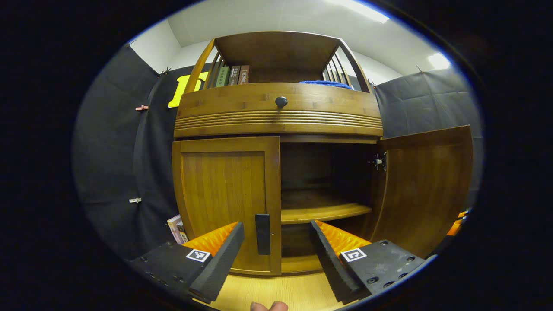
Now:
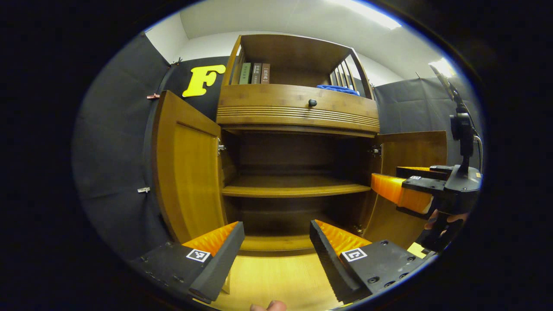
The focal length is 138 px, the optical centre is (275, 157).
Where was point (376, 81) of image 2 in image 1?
[376, 80]
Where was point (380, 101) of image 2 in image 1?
[383, 101]
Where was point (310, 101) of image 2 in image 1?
[278, 99]
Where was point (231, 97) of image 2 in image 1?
[188, 106]
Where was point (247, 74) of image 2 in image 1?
[224, 79]
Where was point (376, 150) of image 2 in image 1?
[378, 161]
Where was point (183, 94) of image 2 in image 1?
[168, 105]
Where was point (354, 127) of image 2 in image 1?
[347, 131]
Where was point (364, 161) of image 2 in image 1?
[366, 177]
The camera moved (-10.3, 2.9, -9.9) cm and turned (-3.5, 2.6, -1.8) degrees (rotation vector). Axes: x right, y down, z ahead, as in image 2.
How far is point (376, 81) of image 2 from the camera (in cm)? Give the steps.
In image 1: (376, 80)
Lens distortion: too large to triangulate
Depth ~ 101.0 cm
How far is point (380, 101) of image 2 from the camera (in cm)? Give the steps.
In image 1: (383, 101)
Lens distortion: too large to triangulate
Depth ~ 98.4 cm
